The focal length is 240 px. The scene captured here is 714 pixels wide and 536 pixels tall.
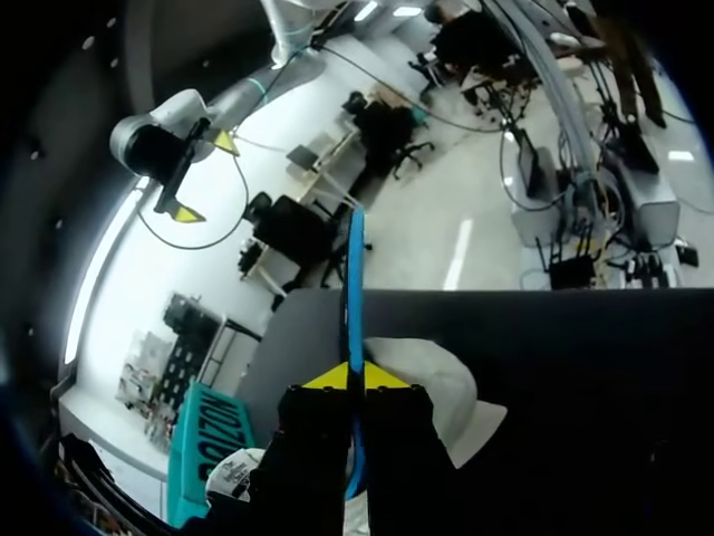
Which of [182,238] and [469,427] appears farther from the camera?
[182,238]

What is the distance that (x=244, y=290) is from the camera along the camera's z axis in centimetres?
264.8

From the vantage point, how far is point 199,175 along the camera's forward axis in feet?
7.732

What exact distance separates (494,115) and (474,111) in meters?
0.396

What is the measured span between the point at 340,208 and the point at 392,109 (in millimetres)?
1613

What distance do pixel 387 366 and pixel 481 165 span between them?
200.3 cm

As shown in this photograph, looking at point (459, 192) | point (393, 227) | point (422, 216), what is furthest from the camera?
point (393, 227)

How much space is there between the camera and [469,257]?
1237mm

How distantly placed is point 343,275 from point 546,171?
186.9cm

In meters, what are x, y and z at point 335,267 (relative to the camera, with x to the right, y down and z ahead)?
(-0.239, -0.074, 2.345)

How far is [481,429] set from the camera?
0.461 feet

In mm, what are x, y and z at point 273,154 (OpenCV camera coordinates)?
(-1223, -1723, 2910)

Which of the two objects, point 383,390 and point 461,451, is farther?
point 461,451

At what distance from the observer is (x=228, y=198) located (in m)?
2.578

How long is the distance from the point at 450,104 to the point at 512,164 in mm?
2720

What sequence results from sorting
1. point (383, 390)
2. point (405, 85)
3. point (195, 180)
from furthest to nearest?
point (405, 85)
point (195, 180)
point (383, 390)

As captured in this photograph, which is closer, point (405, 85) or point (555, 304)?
point (555, 304)

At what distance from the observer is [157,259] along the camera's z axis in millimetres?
2072

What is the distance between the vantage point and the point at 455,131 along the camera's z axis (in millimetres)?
2301

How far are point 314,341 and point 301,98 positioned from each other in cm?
419.5

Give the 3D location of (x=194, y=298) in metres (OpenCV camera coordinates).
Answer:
(-1.962, 0.284, 2.309)

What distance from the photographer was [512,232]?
1067 mm

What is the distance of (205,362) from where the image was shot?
193.9cm
